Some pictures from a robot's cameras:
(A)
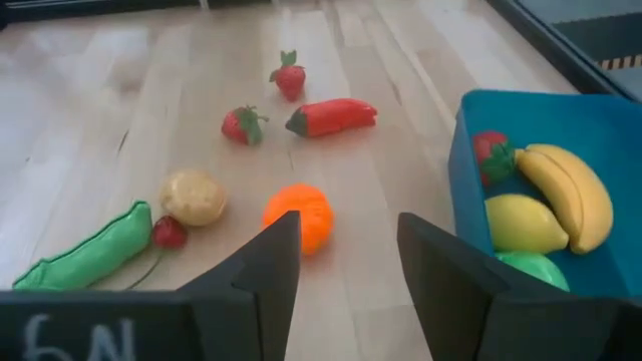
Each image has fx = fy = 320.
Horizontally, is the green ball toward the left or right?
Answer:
Right.
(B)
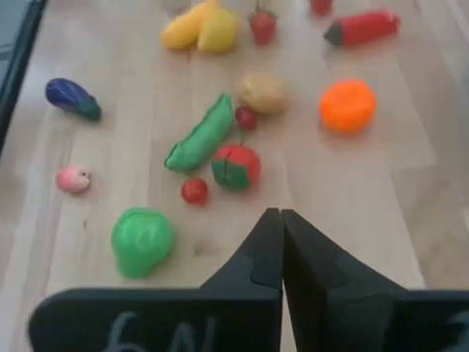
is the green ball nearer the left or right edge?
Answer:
Left.
